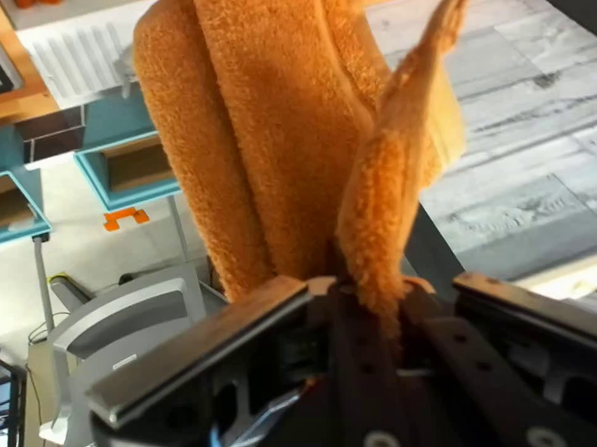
Prompt: Quick one: depth of pixel <522, 42> in cm? Just the number.
Response: 55.2

Prompt: Distance of pixel <63, 20> from the lens in cm? Just the number.
Response: 53.9

Prompt: Compared with pixel <431, 201>, is pixel <184, 423> closer to the camera? Return a boolean.
Response: true

Prompt: How far is pixel <184, 423> to pixel <563, 252> in cm? Just the number.
Response: 37.1

